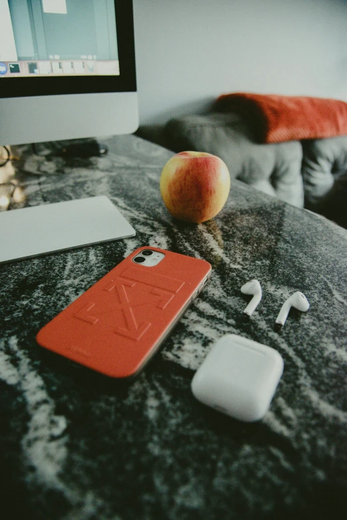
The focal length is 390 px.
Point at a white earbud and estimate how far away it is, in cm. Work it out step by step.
Pixel: (256, 293)
Endpoints: (250, 315), (253, 280)
Size in pixels = sqrt((253 - 250)**2 + (315 - 280)**2) = 35 px
Physical size ~ 2.9 cm
Distance from the camera = focal length * physical size / size in pixels = 390 * 2.9 / 35 = 32.3 cm
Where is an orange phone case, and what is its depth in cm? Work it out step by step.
Pixel: (125, 313)
Endpoints: (60, 354), (208, 262)
Size in pixels = sqrt((208 - 60)**2 + (354 - 262)**2) = 174 px
Physical size ~ 12.3 cm
Distance from the camera = focal length * physical size / size in pixels = 390 * 12.3 / 174 = 27.6 cm
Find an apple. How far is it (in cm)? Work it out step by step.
Pixel: (195, 185)
Endpoints: (185, 220), (205, 152)
Size in pixels = sqrt((205 - 185)**2 + (220 - 152)**2) = 71 px
Physical size ~ 7.4 cm
Distance from the camera = focal length * physical size / size in pixels = 390 * 7.4 / 71 = 40.6 cm
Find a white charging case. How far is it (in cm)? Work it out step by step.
Pixel: (238, 378)
Endpoints: (193, 394), (282, 362)
Size in pixels = sqrt((282 - 193)**2 + (394 - 362)**2) = 95 px
Physical size ~ 5.6 cm
Distance from the camera = focal length * physical size / size in pixels = 390 * 5.6 / 95 = 23.0 cm
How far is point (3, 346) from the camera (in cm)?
27.1
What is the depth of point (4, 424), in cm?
22.3
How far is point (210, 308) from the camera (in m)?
0.31
